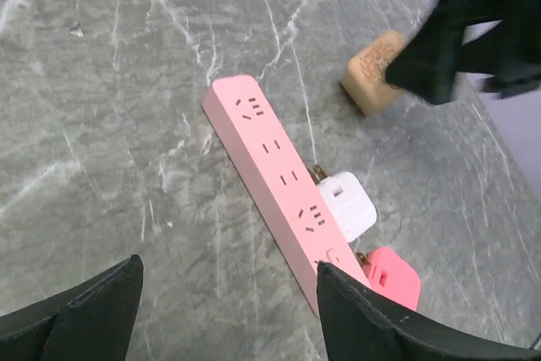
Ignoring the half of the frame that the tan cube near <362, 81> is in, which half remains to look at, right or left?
left

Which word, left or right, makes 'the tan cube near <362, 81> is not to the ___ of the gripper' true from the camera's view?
left

